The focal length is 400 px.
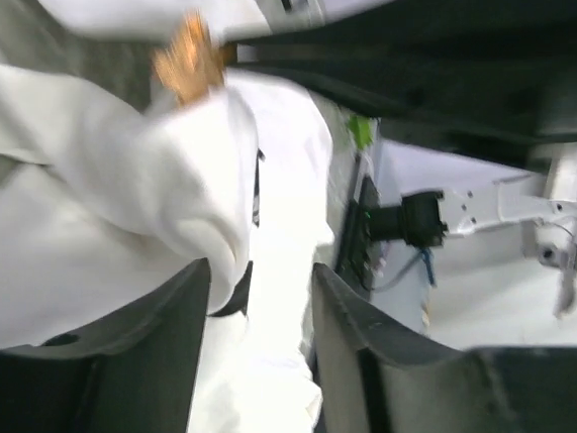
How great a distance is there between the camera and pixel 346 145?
664mm

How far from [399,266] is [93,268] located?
748 millimetres

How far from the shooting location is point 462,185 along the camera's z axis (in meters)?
0.949

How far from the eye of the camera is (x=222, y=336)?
315mm

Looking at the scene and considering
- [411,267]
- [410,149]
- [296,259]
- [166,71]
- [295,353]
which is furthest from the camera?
[411,267]

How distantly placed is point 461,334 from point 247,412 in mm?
1448

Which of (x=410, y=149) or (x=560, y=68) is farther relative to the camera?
(x=410, y=149)

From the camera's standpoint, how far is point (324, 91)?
6.39 inches

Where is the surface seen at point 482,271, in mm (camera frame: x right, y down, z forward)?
(623, 176, 1281)

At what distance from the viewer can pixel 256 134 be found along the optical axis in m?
0.172

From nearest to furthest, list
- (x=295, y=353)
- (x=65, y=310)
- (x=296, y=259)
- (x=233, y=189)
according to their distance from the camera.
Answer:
(x=233, y=189), (x=65, y=310), (x=295, y=353), (x=296, y=259)

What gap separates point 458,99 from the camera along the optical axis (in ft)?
0.408

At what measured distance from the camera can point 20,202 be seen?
0.187 meters

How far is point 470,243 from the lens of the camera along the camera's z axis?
47.51 inches

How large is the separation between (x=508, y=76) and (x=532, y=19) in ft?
0.047

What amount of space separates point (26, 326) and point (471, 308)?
1.490 metres

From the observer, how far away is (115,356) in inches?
2.54

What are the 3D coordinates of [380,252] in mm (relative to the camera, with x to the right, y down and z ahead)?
(169, 67, 732)

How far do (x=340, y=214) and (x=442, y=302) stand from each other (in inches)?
40.07

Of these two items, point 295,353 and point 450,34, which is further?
point 295,353

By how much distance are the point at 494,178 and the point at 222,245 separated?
90.6 centimetres

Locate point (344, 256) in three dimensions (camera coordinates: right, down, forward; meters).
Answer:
(0.080, 0.059, 0.576)

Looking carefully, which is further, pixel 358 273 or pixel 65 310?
pixel 358 273
